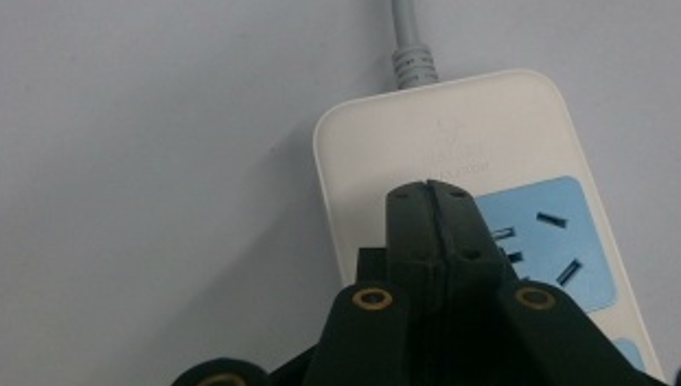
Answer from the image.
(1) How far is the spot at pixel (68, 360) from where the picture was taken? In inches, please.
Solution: ~5.4 inches.
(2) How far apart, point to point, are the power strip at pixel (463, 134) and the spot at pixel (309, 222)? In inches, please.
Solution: ~2.1 inches.
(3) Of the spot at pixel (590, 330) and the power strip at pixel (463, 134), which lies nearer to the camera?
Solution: The spot at pixel (590, 330).
